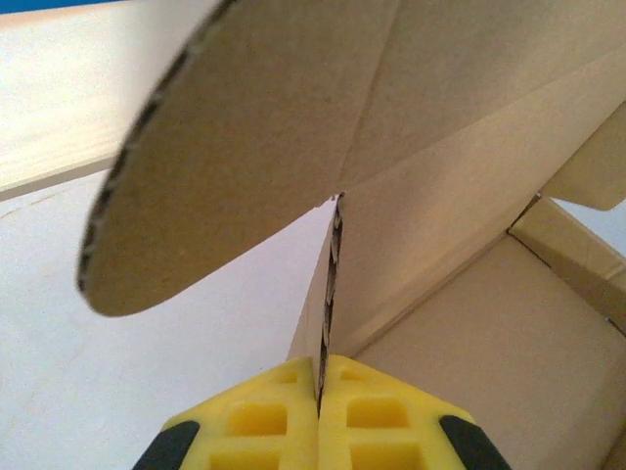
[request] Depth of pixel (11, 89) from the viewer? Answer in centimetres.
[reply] Approx. 25.6 centimetres.
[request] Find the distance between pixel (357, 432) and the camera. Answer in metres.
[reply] Approx. 0.060 metres.
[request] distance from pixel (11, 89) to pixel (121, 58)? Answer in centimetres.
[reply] Approx. 7.5 centimetres.
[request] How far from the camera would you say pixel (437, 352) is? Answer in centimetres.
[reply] Approx. 26.5 centimetres.
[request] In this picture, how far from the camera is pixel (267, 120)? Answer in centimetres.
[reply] Approx. 5.1 centimetres.
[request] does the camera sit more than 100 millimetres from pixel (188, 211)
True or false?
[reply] False.
